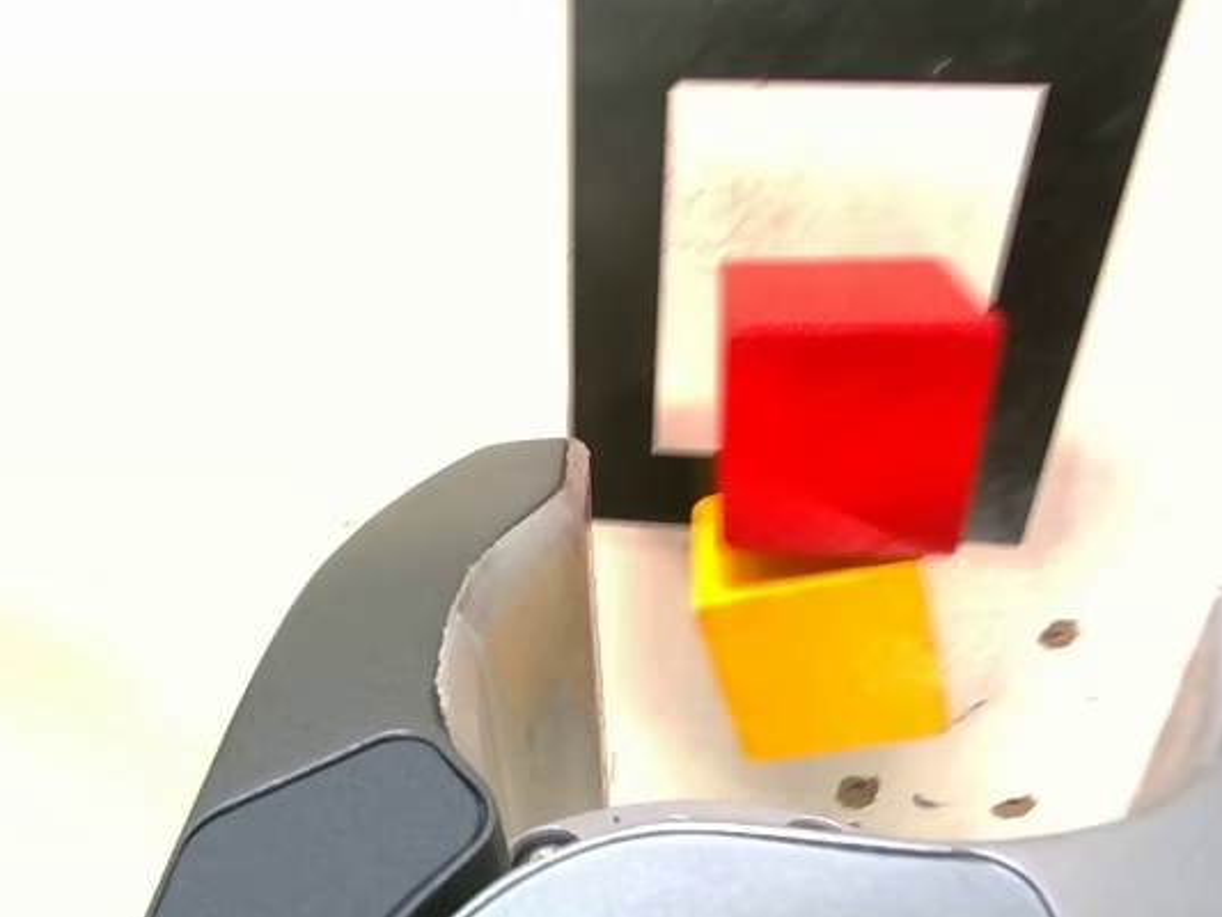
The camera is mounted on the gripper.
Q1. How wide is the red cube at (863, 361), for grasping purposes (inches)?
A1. 1.6 inches

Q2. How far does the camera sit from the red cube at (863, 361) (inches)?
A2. 5.3 inches

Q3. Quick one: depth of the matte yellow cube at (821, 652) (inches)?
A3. 6.4 inches

